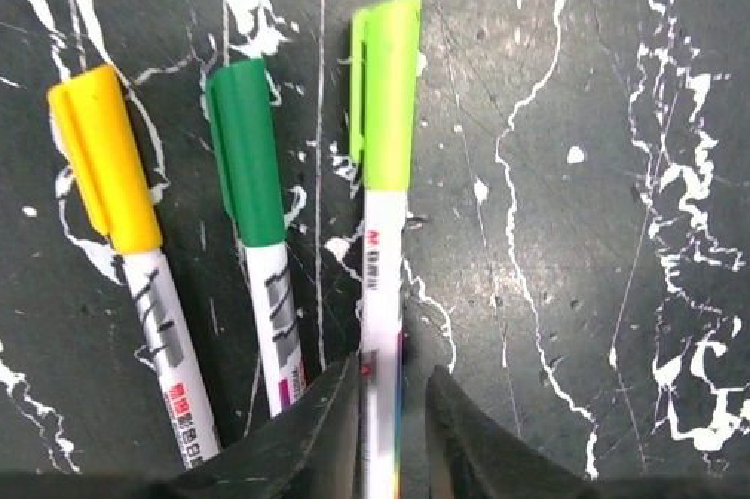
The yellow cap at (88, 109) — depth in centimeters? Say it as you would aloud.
Twelve centimetres
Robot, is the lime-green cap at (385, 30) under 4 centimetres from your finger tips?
No
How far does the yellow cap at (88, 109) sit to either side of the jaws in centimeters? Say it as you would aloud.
Left by six centimetres
